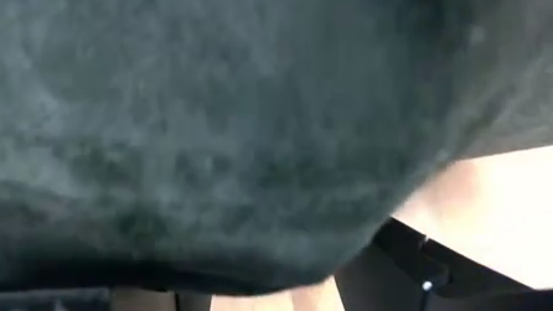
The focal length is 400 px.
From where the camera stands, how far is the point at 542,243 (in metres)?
0.129

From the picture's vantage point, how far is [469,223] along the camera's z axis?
0.426 ft

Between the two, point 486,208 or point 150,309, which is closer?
point 150,309

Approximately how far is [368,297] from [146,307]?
0.163 ft

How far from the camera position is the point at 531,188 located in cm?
13.3

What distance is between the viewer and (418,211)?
13.0cm

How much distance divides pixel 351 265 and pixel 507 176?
73 millimetres

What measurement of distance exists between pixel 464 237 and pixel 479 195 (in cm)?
1.4

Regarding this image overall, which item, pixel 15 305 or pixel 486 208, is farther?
pixel 486 208

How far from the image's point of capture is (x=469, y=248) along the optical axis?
0.420 feet

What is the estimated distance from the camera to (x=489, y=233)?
0.424 ft

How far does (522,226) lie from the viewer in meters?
0.130

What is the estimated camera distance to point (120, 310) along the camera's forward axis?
3.8 cm

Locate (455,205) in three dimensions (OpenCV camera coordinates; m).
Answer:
(0.055, 0.015, 0.131)

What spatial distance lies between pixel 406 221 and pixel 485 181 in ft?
0.093

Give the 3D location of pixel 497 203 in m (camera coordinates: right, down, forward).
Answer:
(0.068, 0.015, 0.131)

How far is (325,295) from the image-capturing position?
125mm

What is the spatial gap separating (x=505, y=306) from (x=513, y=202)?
9.6 cm

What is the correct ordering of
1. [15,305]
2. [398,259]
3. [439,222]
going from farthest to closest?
1. [439,222]
2. [398,259]
3. [15,305]

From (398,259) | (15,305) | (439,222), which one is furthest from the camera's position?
(439,222)

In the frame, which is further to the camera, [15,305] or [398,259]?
[398,259]

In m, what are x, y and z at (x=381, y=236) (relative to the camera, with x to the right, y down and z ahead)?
(0.020, 0.015, 0.080)
